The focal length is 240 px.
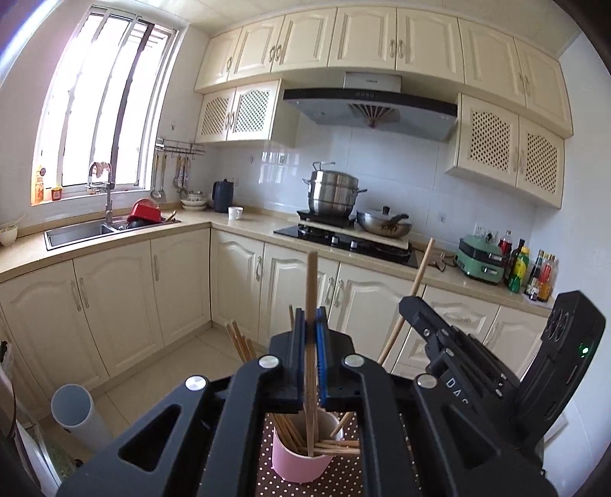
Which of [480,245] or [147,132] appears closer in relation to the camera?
[480,245]

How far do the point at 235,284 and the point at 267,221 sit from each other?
458 mm

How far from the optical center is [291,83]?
49.46 inches

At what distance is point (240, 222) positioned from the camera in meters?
1.408

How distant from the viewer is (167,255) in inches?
42.50

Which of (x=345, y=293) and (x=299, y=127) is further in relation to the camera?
(x=299, y=127)

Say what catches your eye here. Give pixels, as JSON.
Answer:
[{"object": "wooden chopstick", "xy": [311, 291]}, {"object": "pink cup", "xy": [301, 460]}, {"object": "grey bin", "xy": [76, 416]}, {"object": "brown dotted tablecloth", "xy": [343, 478]}, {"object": "sink", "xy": [80, 231]}]

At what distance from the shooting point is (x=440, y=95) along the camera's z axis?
0.952 meters

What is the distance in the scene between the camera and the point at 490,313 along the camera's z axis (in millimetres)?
820

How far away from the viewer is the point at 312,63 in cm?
101.2

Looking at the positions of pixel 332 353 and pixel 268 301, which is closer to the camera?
pixel 332 353

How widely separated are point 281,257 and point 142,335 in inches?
34.98

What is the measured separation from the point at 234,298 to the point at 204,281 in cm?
23.0

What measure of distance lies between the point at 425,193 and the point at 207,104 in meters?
1.775

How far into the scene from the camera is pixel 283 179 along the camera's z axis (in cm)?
173.6

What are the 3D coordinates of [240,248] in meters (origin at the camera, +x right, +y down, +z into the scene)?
(-0.376, -0.043, 1.288)

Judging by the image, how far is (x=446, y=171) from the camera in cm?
116.1

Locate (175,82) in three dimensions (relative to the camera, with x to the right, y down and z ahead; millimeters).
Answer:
(-993, -1297, 1190)
